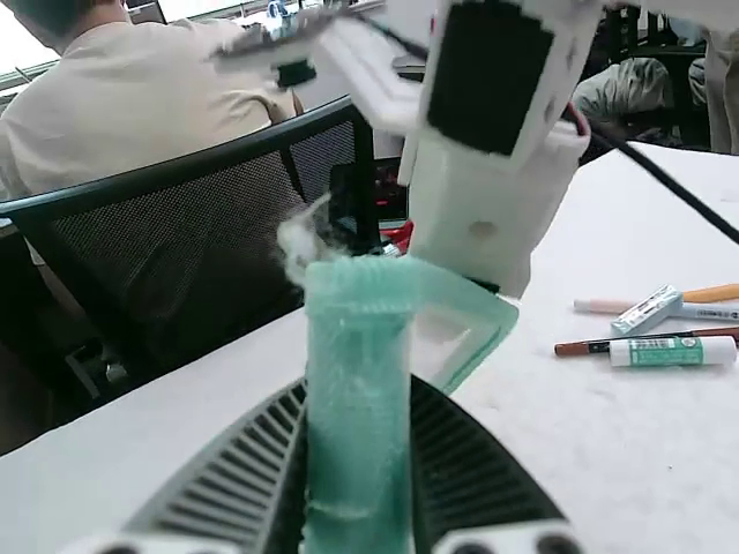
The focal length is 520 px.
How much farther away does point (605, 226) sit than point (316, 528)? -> 48 cm
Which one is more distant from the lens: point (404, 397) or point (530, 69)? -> Point (530, 69)
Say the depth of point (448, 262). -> 17 cm
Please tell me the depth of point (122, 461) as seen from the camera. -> 45 cm
